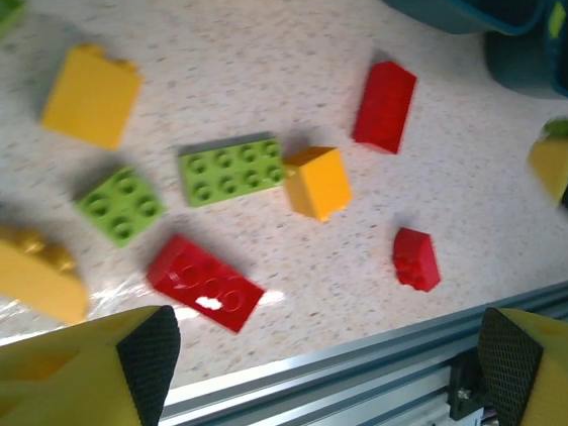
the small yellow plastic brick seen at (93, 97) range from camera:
175 millimetres.
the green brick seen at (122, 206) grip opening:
32 millimetres.
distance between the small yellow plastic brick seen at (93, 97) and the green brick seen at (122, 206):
55 millimetres.
